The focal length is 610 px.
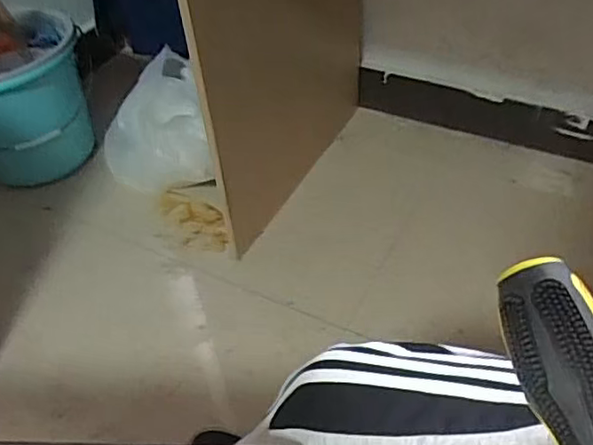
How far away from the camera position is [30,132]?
4.041 ft

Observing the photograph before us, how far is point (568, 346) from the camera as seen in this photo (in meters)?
0.196

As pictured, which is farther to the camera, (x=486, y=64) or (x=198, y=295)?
(x=486, y=64)

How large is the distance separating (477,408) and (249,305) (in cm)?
72.5

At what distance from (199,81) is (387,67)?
0.521m

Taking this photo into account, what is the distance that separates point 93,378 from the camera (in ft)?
3.154

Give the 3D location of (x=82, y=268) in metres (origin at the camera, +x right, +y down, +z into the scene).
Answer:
(-0.394, 0.085, 1.099)

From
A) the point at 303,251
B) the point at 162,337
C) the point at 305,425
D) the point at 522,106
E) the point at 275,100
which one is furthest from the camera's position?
the point at 275,100

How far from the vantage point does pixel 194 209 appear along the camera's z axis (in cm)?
122.3

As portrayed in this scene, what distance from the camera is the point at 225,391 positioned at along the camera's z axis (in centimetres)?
93.8

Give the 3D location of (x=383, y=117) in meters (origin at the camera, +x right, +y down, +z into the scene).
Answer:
(0.197, -0.236, 1.387)

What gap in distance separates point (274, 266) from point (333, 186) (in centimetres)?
21.7

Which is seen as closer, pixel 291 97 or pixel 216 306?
pixel 216 306

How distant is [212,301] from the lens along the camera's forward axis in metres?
1.042

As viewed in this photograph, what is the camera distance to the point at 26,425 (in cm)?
92.6

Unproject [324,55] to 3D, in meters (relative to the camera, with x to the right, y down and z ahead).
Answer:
(0.061, -0.369, 1.357)

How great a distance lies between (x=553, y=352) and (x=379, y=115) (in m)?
1.237

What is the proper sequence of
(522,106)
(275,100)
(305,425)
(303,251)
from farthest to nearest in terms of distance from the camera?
(275,100)
(522,106)
(303,251)
(305,425)

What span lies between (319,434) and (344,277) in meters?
0.690

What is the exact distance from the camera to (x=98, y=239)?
45.57 inches

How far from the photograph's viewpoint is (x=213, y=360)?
3.183 ft

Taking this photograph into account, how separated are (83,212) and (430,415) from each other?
44.83 inches

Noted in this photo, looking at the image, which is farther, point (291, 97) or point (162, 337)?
point (291, 97)
